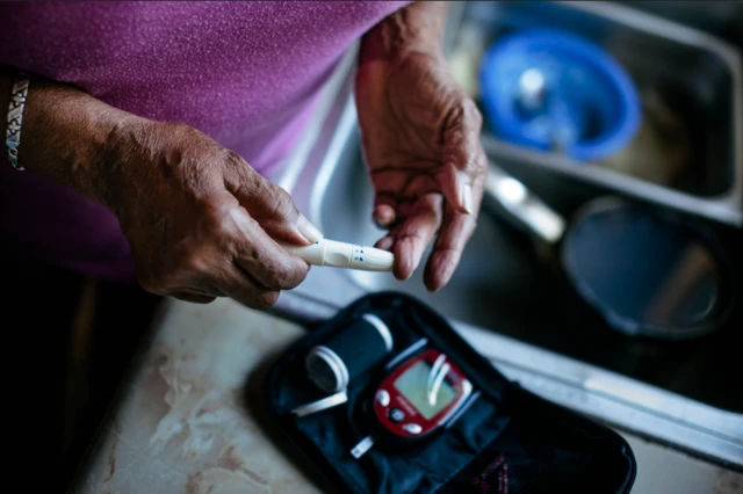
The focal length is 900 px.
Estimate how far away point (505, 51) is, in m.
0.972
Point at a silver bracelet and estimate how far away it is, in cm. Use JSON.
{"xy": [16, 118], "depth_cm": 53.9}
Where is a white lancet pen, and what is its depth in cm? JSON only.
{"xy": [344, 255], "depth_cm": 57.7}
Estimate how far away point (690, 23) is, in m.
1.024
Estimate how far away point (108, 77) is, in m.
0.541
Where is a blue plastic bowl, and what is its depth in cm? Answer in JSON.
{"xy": [569, 94], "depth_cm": 98.6}
